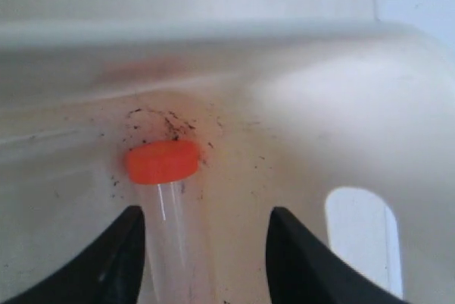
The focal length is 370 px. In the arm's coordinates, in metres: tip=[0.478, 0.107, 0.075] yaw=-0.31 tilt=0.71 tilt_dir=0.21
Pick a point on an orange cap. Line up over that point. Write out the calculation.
Orange cap: pixel (161, 161)
Where the gripper would land: (113, 194)
Error right in the image ≈ 0.014 m
Error up in the image ≈ 0.017 m
Image right, in the arm's axes = (cos(yaw), sin(yaw)) = (cos(-0.31), sin(-0.31)) = (0.952, -0.305)
Image up, in the arm's axes = (-sin(yaw), cos(yaw)) = (0.305, 0.952)
Move = error right × image right + error up × image up = 0.014 × (0.952, -0.305) + 0.017 × (0.305, 0.952) = (0.019, 0.012) m
Target = tip + move = (0.478, 0.107) + (0.019, 0.012) = (0.497, 0.119) m
Length of the move = √(0.019² + 0.012²) = 0.022 m
Lined up before the move (within 0.02 m)? 0.022 ≥ 0.02, so no
